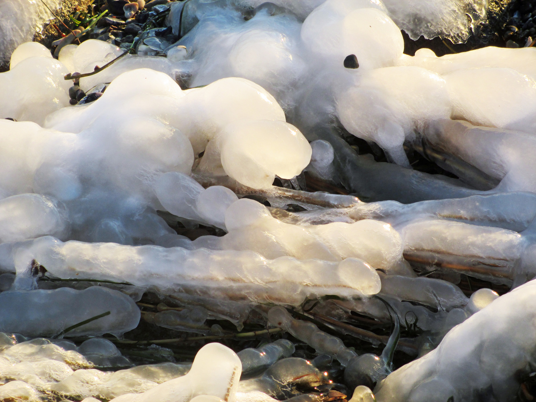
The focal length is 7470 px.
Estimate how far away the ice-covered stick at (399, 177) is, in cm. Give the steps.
Edge pixels: (314, 128), (476, 194)
Real size ≈ 16.9 cm
Size in the image = √((476 − 314)² + (194 − 128)²) = 175 px
Distance = focal length × real size / size in the image = 7470 × 16.9 / 175 = 721.4 cm
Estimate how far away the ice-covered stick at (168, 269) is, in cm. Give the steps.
Edge pixels: (0, 259), (381, 285)
Real size ≈ 36.3 cm
Size in the image = √((381 − 0)² + (285 − 259)²) = 382 px
Distance = focal length × real size / size in the image = 7470 × 36.3 / 382 = 709.8 cm
